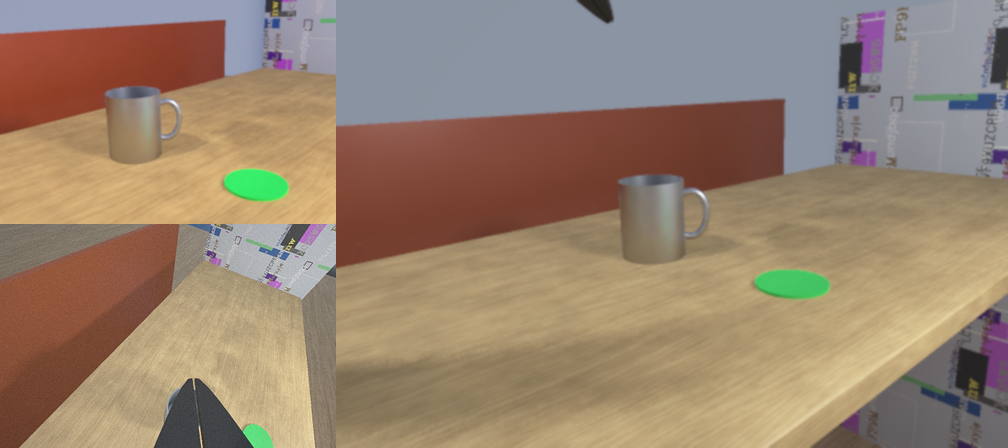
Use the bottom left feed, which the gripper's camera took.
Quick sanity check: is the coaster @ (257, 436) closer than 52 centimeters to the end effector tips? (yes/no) Yes.
